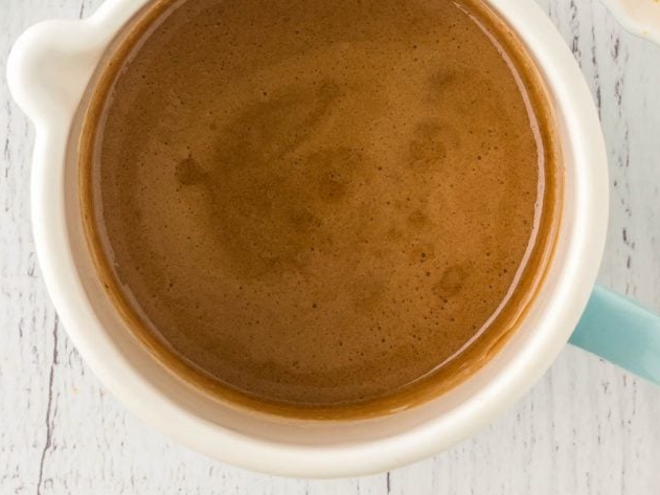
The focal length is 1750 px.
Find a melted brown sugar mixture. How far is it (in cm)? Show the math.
Position in the image: (320, 176)
Endpoints: (91, 105), (549, 246)
Apparent size = √((549 − 91)² + (246 − 105)²) = 479 px
Physical size ≈ 12.3 cm
Depth = focal length × physical size ÷ apparent size = 1750 × 12.3 ÷ 479 = 44.9 cm
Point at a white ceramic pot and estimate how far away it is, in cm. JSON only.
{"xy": [243, 428], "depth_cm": 43.2}
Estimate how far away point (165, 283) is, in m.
0.45
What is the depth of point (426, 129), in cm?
44.8
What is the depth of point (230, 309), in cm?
45.0
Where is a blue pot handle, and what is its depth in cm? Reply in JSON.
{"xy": [638, 339], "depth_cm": 43.5}
